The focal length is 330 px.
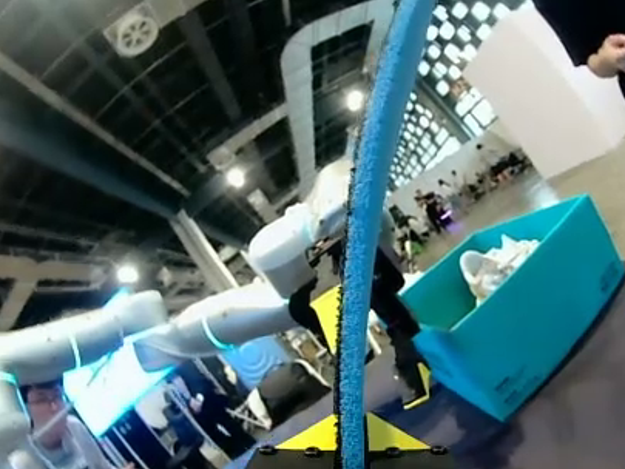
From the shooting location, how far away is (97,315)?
1.750 ft

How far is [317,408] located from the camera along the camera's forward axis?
78.4cm

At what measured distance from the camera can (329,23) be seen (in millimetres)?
5217

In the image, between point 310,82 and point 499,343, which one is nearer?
point 499,343

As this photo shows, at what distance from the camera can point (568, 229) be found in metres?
0.314

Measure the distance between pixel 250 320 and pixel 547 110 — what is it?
586.8cm

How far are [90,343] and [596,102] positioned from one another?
5813 mm

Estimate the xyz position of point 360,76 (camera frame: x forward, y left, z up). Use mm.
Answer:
(7044, -997, 3812)

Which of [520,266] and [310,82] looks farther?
[310,82]

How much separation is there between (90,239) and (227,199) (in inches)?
137.56

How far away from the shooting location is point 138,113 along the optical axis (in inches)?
181.15

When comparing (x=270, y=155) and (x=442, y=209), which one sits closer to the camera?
(x=442, y=209)

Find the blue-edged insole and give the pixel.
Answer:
[372,195]

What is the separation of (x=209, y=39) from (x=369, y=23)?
333.9cm

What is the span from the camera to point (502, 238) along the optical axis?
513 millimetres

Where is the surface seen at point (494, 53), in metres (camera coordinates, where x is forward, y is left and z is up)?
(4.445, -2.978, 3.402)

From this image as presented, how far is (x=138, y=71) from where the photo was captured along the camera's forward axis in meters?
3.939

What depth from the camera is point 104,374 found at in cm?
178.9
